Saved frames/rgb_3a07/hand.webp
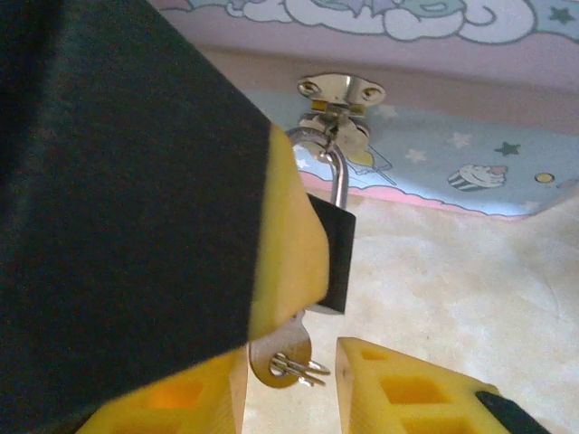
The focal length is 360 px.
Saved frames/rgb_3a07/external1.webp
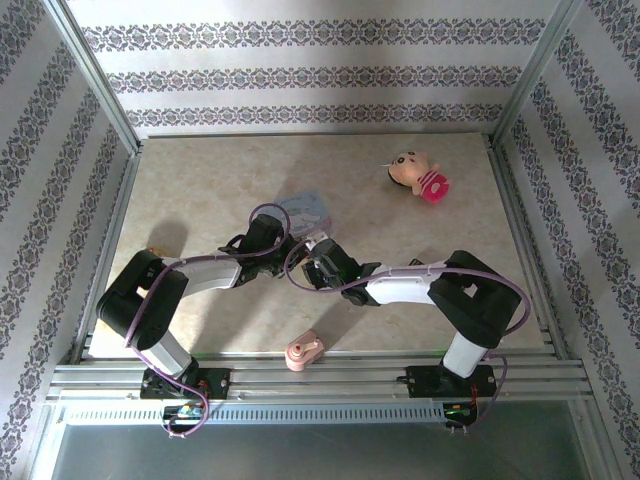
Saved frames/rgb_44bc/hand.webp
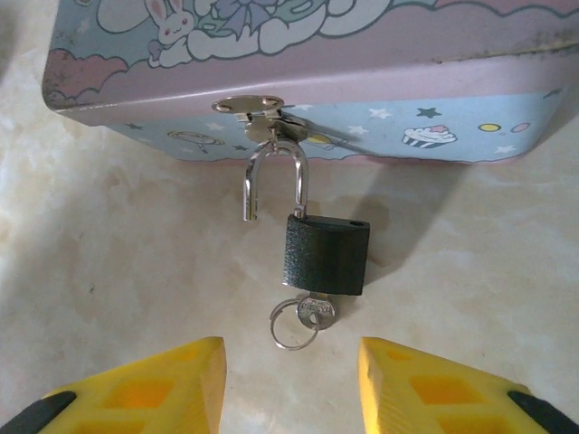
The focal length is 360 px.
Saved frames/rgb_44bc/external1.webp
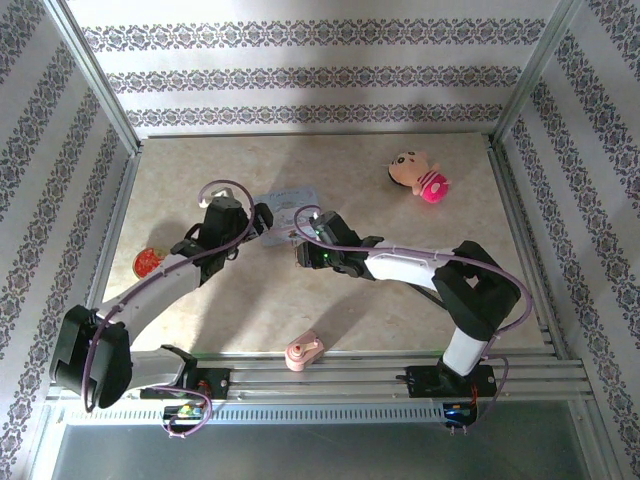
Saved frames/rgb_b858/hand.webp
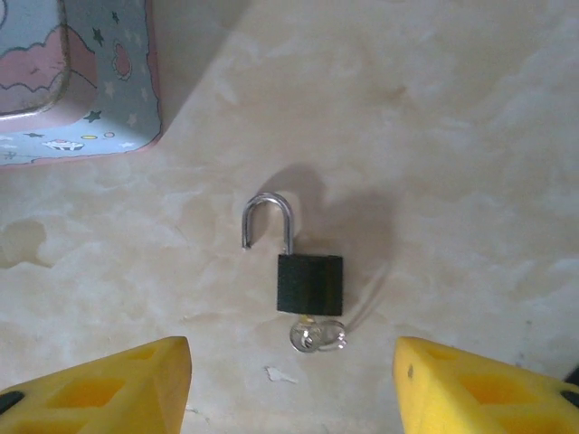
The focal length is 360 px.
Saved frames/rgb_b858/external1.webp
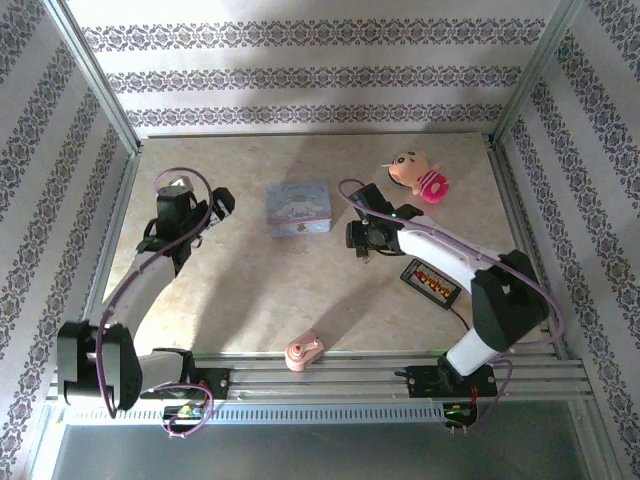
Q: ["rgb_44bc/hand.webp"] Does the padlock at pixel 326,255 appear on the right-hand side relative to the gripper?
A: Yes.
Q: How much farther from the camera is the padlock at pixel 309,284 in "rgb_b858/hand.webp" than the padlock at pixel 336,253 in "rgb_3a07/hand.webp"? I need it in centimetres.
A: 7.5 cm.
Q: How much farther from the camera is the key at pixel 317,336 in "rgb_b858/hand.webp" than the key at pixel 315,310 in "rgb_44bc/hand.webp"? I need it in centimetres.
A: 2.9 cm.
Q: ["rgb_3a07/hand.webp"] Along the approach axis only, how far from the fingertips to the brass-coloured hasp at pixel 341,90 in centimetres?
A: Approx. 3.7 cm.
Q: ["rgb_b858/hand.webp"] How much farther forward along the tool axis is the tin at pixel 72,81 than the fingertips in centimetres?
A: Approx. 6.0 cm.
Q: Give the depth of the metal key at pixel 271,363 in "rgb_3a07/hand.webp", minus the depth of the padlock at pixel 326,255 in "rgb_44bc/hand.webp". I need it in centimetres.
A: -4.8 cm.
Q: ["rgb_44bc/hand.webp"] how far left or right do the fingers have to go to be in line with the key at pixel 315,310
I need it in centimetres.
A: Right by 1.0 cm.
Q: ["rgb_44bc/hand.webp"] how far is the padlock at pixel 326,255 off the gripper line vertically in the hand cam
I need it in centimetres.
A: Up by 0.3 cm.
